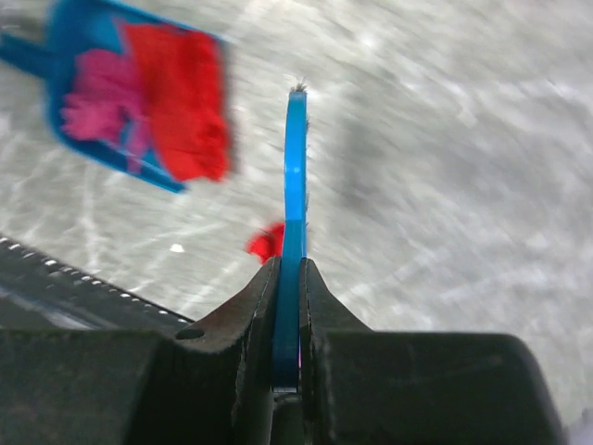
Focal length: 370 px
> Compute the depth of the loaded pan at [139, 102] in camera coordinates.
~278 millimeters
> what is distance of point [427, 155] to the camera
~274 millimeters
> I'd like the distance from the camera to the brush at [295, 176].
~153 millimeters
> Along the viewing direction, how far away is point [298, 311]?
~87 millimeters
> I want to know how far point [203, 108] is from the camera.
~274 millimeters
> what depth is point [165, 108] at
~278 millimeters
